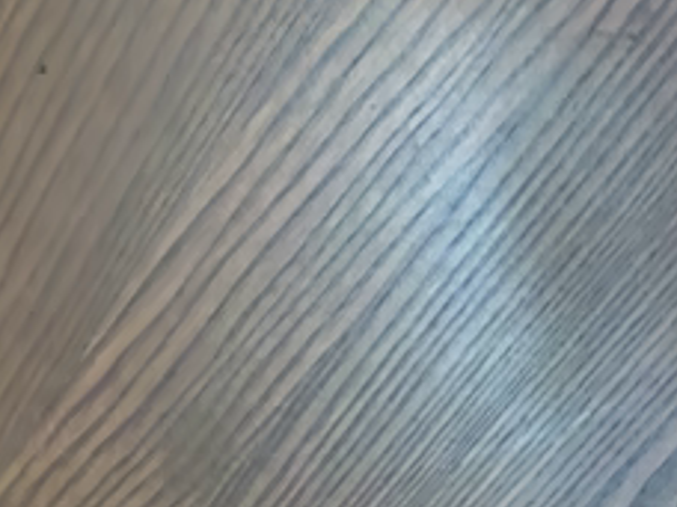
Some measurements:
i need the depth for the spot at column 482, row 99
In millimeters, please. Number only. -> 314
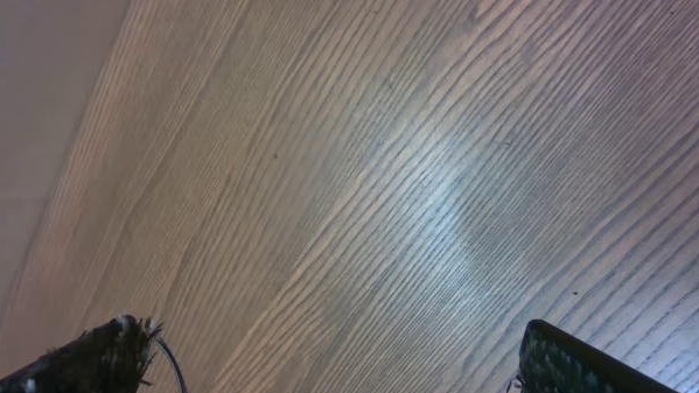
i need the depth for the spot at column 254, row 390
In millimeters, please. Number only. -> 393
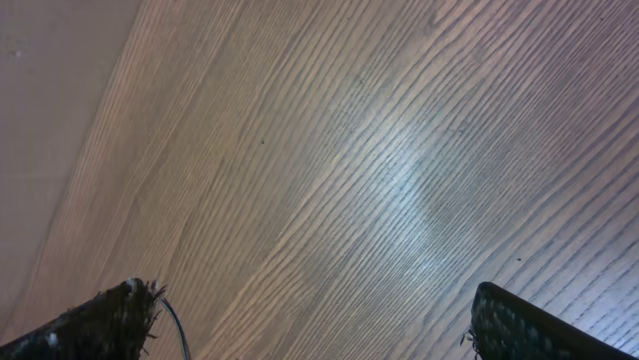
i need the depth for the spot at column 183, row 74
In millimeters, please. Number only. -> 431
